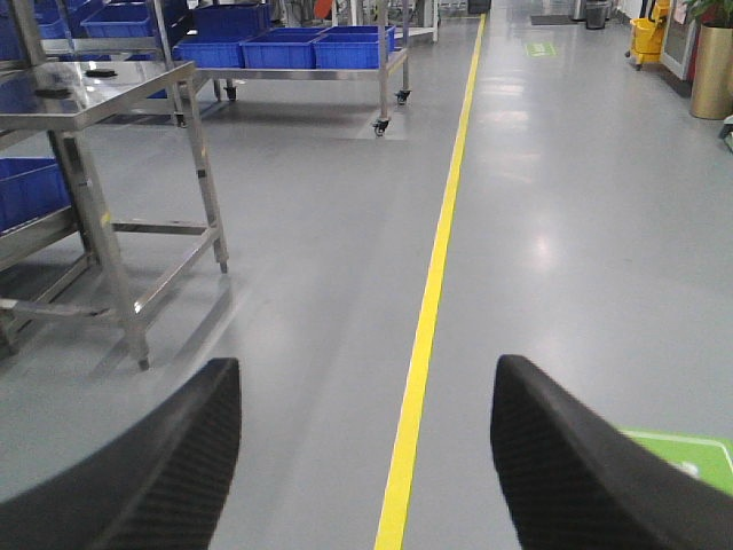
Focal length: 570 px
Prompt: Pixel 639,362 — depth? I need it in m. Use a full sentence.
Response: In camera coordinates, pixel 639,362 has a depth of 1.663 m.

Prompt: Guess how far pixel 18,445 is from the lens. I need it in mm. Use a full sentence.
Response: In camera coordinates, pixel 18,445 has a depth of 1497 mm.

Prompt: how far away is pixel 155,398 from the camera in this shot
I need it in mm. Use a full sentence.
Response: Looking through the camera, pixel 155,398 is about 1628 mm away.

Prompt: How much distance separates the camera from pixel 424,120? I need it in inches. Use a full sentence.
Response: The distance from the camera to pixel 424,120 is 152.3 in.

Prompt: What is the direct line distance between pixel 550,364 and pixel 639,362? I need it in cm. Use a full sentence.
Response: The direct distance between pixel 550,364 and pixel 639,362 works out to 25.7 cm.

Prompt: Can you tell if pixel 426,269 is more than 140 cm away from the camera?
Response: yes

